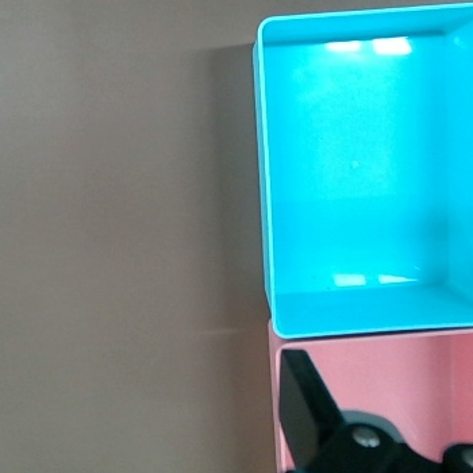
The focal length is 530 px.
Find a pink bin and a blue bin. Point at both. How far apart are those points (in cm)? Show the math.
Pink bin: pixel (442, 384), depth ≈ 61.9 cm
Blue bin: pixel (383, 103), depth ≈ 59.8 cm
Offset in the image plane ≈ 34.3 cm
Depth offset = 61.9 − 59.8 = 2.1 cm
Total distance = √(offset in the image plane² + depth offset²) = √(34.3² + 2.1²) = 34.4 cm
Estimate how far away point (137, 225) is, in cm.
61.4
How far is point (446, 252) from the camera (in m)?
0.61
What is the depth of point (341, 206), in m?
0.61
